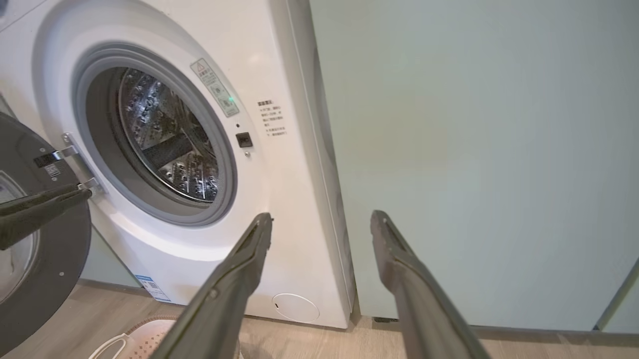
Find the distance between the spot at pixel column 56, row 105 and the camera. I need it in centimeters. Somewhere near 43.8 centimeters.
Any idea how far the spot at pixel column 56, row 105 is from the washing machine door at column 54, row 288 (centimeters)? Estimated: 36.3 centimeters.
Checking: how far is the washing machine door at column 54, row 288 from my camera right now (centimeters)? Approximately 45.7 centimeters.
